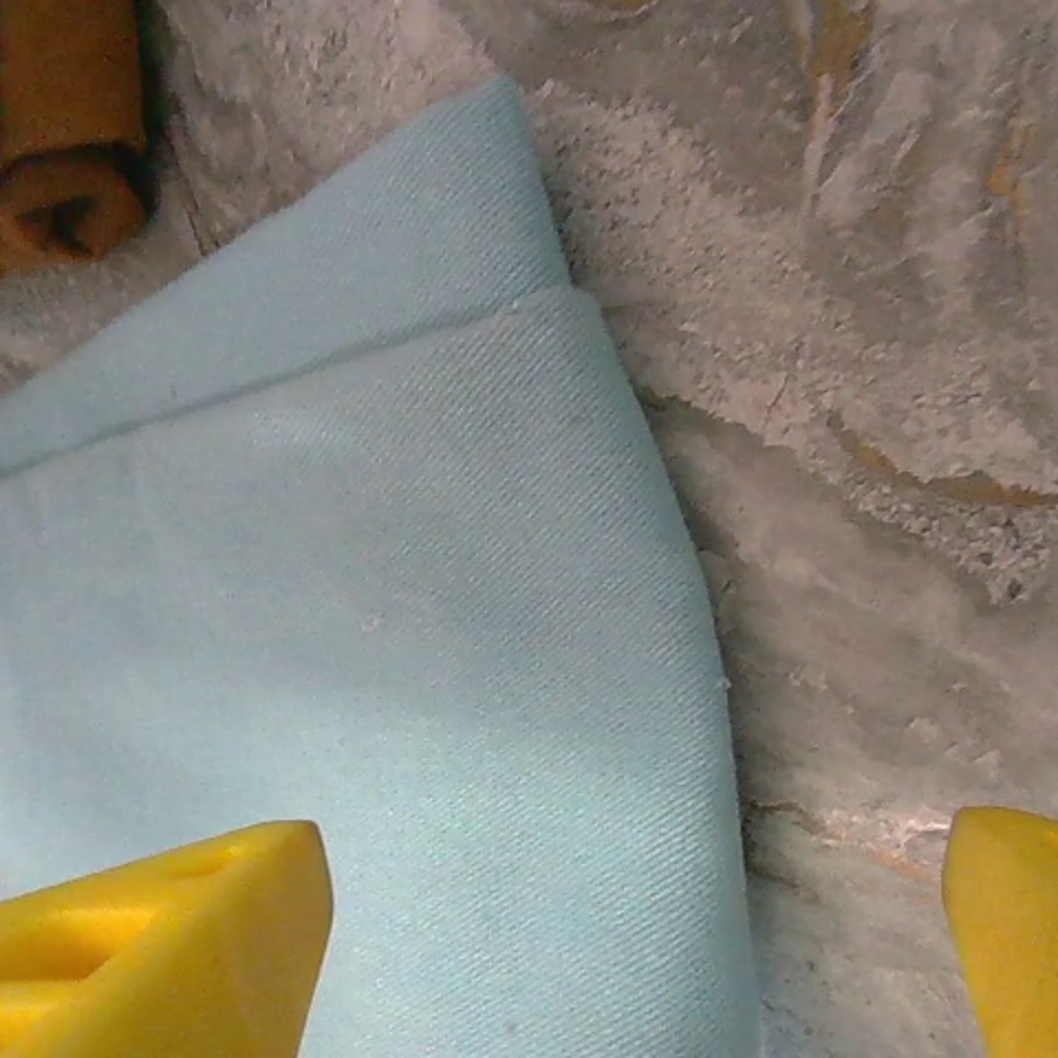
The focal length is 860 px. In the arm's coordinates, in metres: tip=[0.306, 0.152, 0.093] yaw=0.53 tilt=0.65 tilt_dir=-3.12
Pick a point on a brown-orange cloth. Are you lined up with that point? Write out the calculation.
Brown-orange cloth: at (62, 111)
Where the gripper would land if lowered straight down: (867, 671)
Error right in the image: about -0.193 m
Error up in the image: about 0.125 m
Image right, in the arm's axes = (cos(yaw), sin(yaw)) = (cos(0.53), sin(0.53)) = (0.863, 0.506)
Image up, in the arm's axes = (-sin(yaw), cos(yaw)) = (-0.506, 0.863)
Move = error right * image right + error up * image up = -0.193 * (0.863, 0.506) + 0.125 * (-0.506, 0.863) = (-0.230, 0.010) m
New position = tip + move = (0.306, 0.152) + (-0.230, 0.010) = (0.076, 0.162) m
Distance to move = sqrt((-0.230)^2 + 0.010^2) = 0.230 m
Lined up (within 0.02 m)? 0.230 >= 0.02, so no
